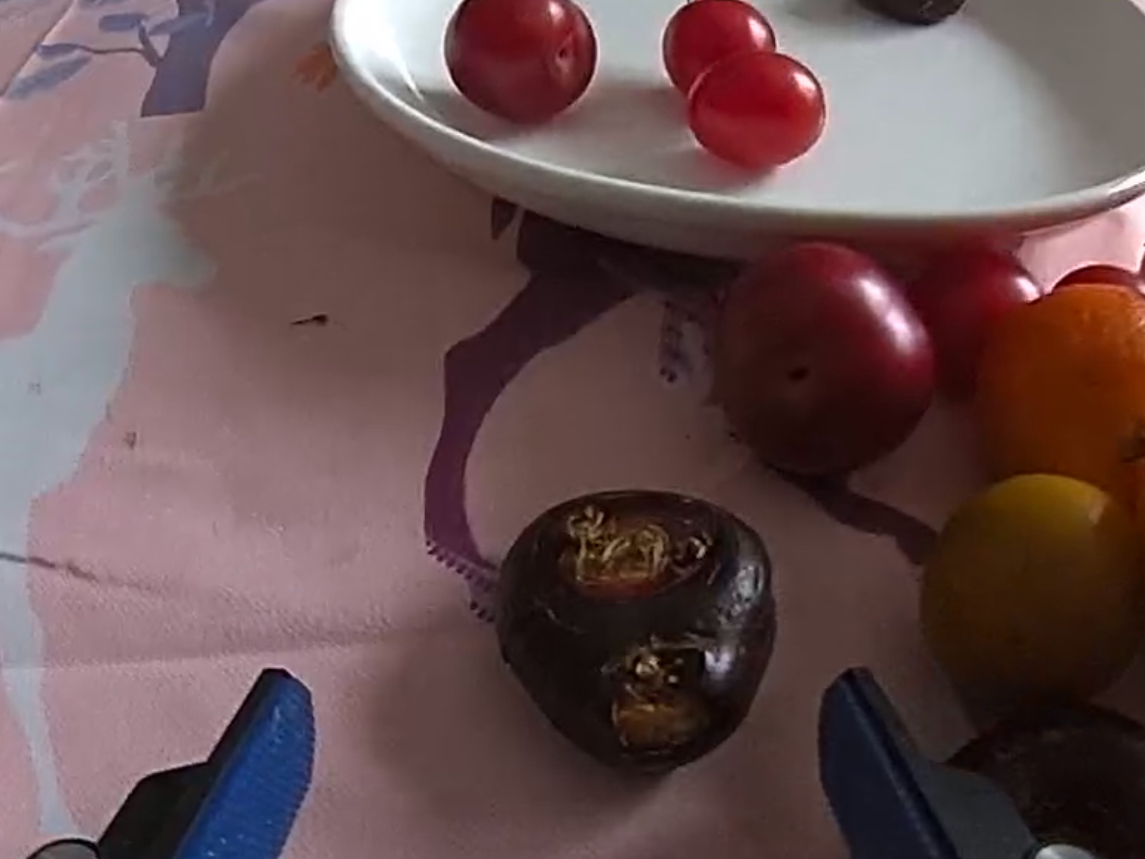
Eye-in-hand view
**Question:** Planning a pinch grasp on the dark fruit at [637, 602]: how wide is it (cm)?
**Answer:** 4.1 centimeters

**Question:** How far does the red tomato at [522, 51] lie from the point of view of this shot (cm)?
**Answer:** 21.2 centimeters

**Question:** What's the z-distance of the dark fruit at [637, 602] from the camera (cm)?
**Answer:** 12.7 centimeters

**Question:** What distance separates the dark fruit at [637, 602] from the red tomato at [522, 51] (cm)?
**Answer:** 14.9 centimeters

